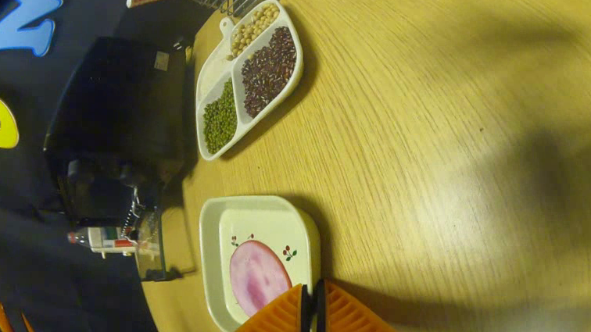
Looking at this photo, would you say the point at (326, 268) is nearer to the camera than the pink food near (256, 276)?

yes

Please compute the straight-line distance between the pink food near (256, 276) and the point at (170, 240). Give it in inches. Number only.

10.5

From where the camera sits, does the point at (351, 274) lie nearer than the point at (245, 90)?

yes

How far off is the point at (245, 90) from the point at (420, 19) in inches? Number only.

5.9

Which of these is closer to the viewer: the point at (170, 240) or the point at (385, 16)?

point at (385, 16)

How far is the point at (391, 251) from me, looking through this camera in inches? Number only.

4.3

